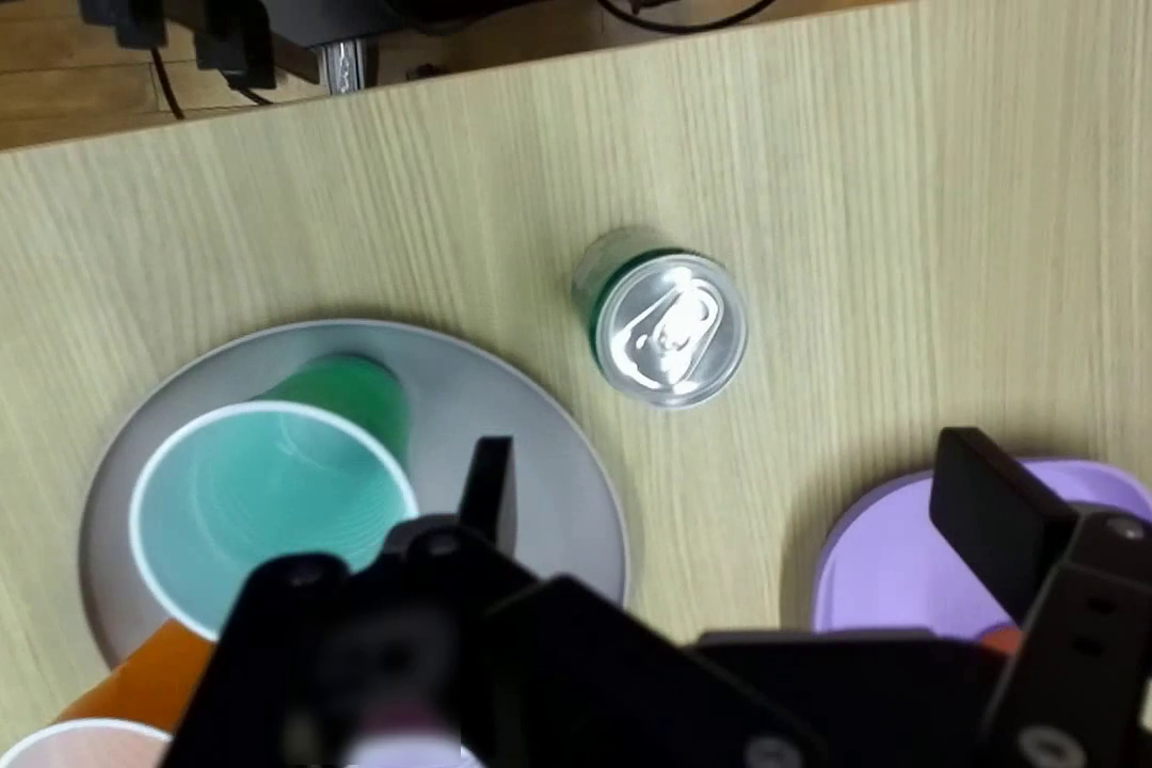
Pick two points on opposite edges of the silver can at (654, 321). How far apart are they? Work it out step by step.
Physical size: about 5.2 cm
Edge pixels: (621, 389), (691, 251)
Apparent size = sqrt((691 - 621)^2 + (389 - 251)^2) = 155 px
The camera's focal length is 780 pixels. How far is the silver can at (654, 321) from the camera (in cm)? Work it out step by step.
Depth = focal length * physical size / apparent size = 780 * 5.2 / 155 = 26.2 cm
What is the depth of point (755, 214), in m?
0.364
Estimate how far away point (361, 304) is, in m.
0.361
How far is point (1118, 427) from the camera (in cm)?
40.8
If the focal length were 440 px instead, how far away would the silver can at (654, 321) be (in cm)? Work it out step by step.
Depth = focal length * physical size / apparent size = 440 * 5.2 / 155 = 14.8 cm
